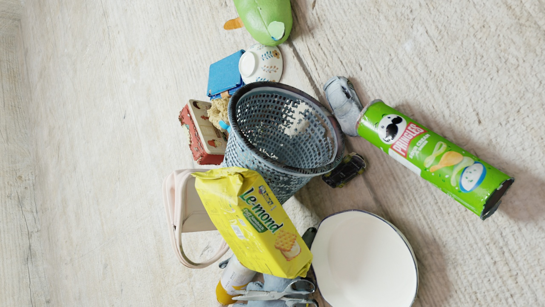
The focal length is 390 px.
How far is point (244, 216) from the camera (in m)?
0.675
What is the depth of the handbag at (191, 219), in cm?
91.0
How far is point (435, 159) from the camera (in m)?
0.560
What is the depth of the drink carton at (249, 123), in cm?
88.3
